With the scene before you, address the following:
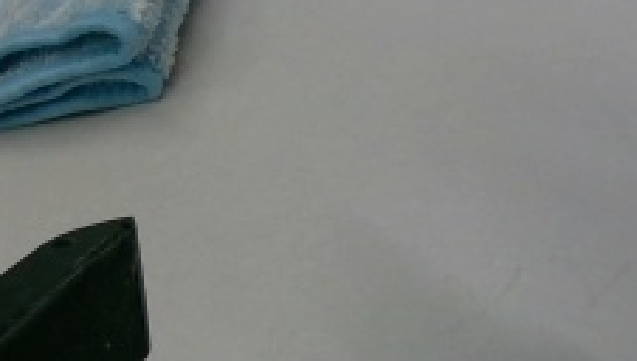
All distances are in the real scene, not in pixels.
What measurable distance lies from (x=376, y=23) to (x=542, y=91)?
2.71 inches

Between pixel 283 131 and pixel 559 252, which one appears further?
pixel 283 131

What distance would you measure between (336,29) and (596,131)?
0.10 metres

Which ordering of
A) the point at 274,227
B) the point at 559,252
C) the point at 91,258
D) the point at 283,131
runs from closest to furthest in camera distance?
the point at 91,258 < the point at 559,252 < the point at 274,227 < the point at 283,131

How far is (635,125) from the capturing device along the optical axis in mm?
164

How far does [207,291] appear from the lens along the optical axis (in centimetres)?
16.8

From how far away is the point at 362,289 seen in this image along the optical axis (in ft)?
0.51

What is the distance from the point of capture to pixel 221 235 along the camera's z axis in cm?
18.0

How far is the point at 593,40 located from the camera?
18.8 cm

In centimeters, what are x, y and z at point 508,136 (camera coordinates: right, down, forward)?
(5.5, -1.3, 17.3)

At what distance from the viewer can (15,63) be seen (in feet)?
0.73

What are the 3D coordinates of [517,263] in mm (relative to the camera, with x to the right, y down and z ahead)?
(50, 21, 148)

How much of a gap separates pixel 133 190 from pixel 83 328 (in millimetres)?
128

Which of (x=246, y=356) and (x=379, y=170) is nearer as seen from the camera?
(x=246, y=356)

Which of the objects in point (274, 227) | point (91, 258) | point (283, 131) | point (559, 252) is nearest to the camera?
point (91, 258)

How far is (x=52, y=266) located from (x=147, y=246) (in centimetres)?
10.7

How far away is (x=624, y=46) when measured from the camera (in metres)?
0.18

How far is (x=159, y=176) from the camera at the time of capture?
0.663ft

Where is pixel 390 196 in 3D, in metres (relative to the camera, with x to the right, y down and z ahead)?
(0.021, 0.004, 0.172)

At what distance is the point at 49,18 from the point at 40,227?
3.10 inches

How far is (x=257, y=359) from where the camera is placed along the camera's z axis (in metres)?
0.15

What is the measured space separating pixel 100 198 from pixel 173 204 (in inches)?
1.05

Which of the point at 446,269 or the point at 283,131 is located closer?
the point at 446,269
